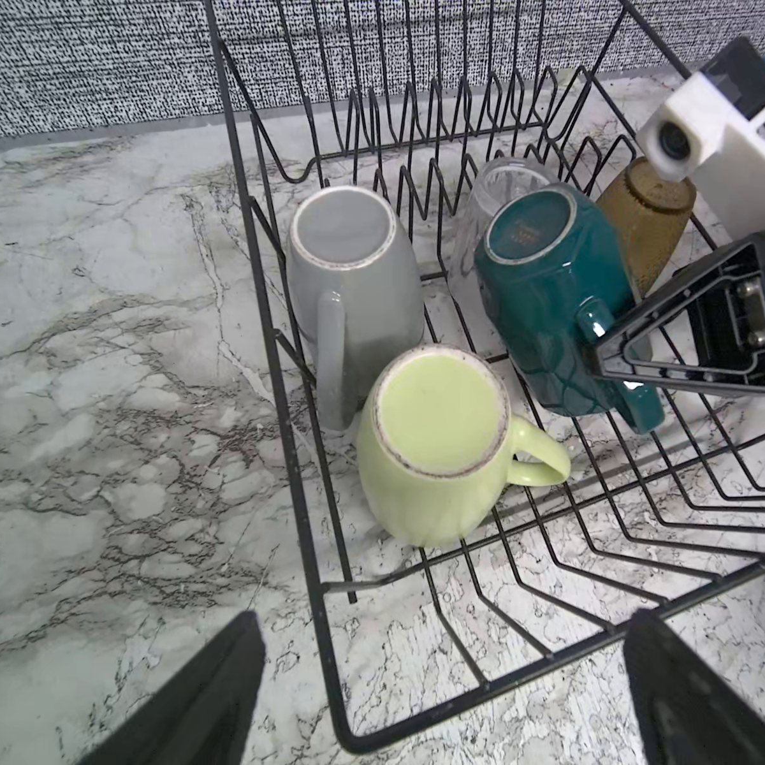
In this photo, which way should my eyes move to go from the pale yellow-green mug at (441, 431) to the dark teal mug at (556, 288), right or left?
a. right
b. left
a
Suppose the pale yellow-green mug at (441, 431) was accidentally set down in the dark teal mug at (556, 288)'s spot. To return it, should it go left or right in this view?
a. left
b. right
a
Should a rope on the rack at (666, 521) be pulled leftwards to centre it in the frame?
a. yes
b. no
a
